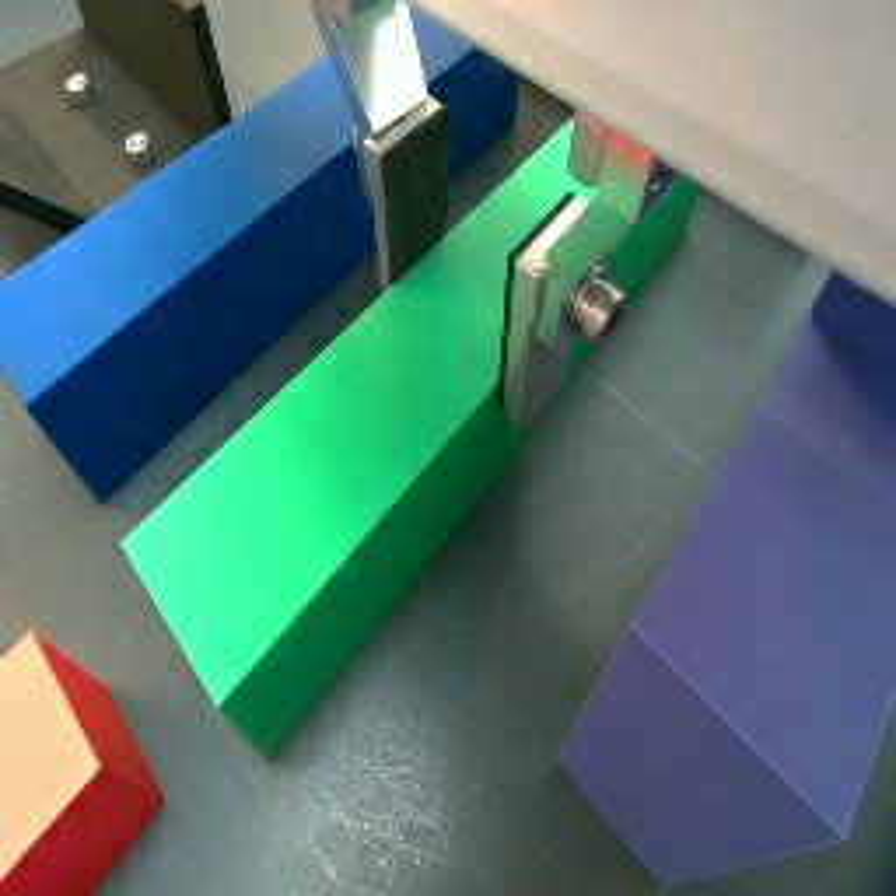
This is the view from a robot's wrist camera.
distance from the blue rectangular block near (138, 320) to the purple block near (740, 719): 149 millimeters.
